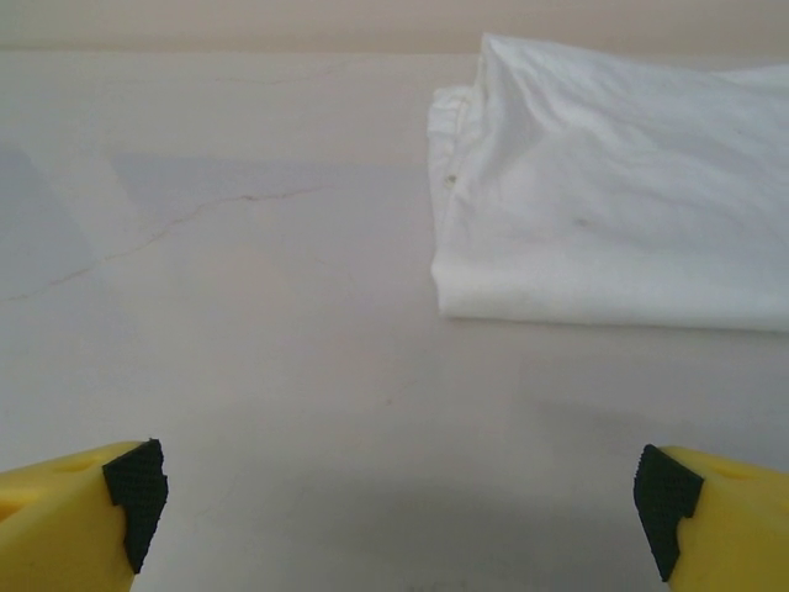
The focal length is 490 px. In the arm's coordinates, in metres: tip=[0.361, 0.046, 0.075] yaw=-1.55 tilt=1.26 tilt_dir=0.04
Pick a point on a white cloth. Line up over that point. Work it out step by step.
White cloth: pixel (609, 190)
Going straight down, the gripper lands at: (410, 570)
Gap right in the picture ≈ 0.098 m
Gap up in the picture ≈ 0.158 m
Picture right, in the arm's axes = (cos(yaw), sin(yaw)) = (cos(-1.55), sin(-1.55)) = (0.021, -1.000)
Picture up, in the arm's axes = (-sin(yaw), cos(yaw)) = (1.000, 0.021)
Move = gap right × picture right + gap up × picture up = 0.098 × (0.021, -1.000) + 0.158 × (1.000, 0.021) = (0.160, -0.095) m
Target = tip + move = (0.361, 0.046) + (0.160, -0.095) = (0.521, -0.049) m
Length of the move = √(0.160² + (-0.095)²) = 0.186 m
Already lined up (within 0.02 m)? 0.186 ≥ 0.02, so no
